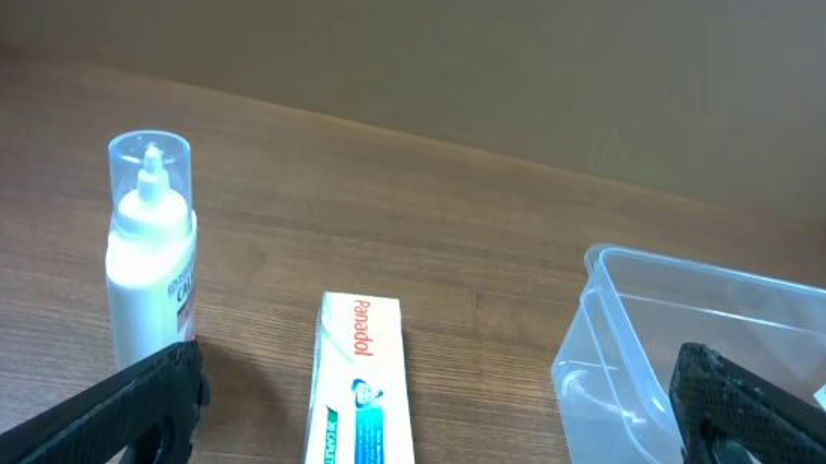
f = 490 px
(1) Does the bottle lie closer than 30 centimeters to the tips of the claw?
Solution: yep
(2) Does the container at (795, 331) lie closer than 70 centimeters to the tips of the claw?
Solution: yep
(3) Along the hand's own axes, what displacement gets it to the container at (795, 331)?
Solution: right by 24.1 centimeters, then down by 15.5 centimeters, then forward by 18.4 centimeters
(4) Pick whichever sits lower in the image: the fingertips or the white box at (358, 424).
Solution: the white box at (358, 424)
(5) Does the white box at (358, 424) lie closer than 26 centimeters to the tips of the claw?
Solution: yep
